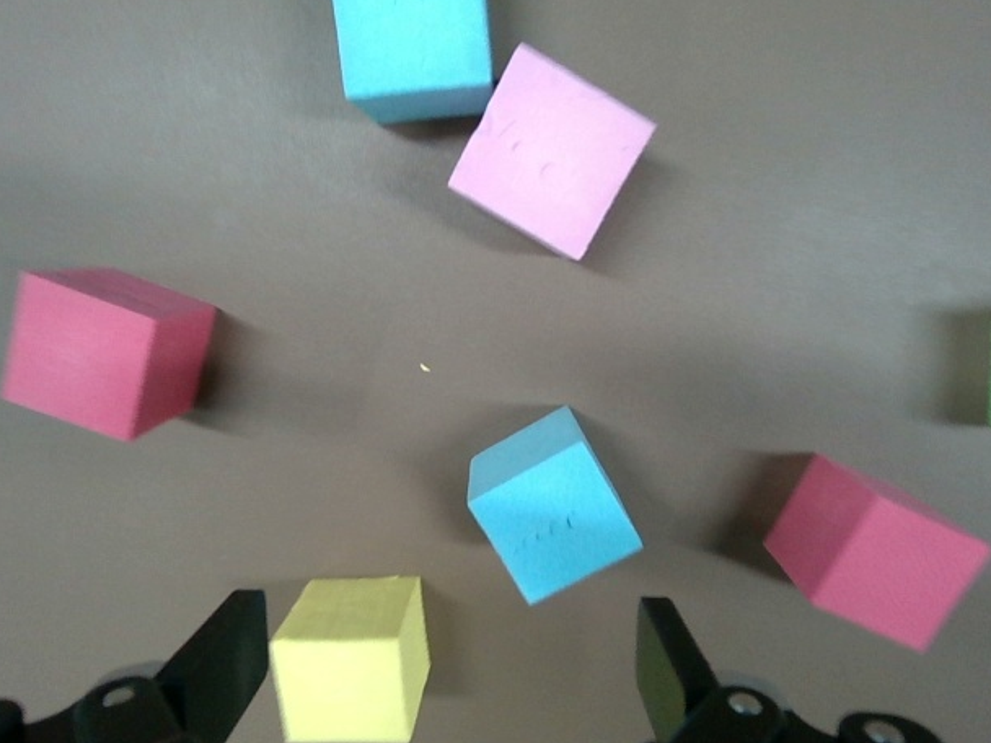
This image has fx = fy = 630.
Operator: Which lateral direction should the end effector move to get clear of the dark pink block at (x=872, y=554)?
A) left
B) right
Robot: A
Operator: is the light blue block at (x=546, y=505) farther than 100 mm from the gripper fingertips, measured straight-line?
A) No
B) Yes
Robot: B
Operator: After the gripper moves 80 mm in its pointing direction, are the fingertips beyond the point level with the dark pink block at (x=872, y=554)?
A) Yes
B) No
Robot: B
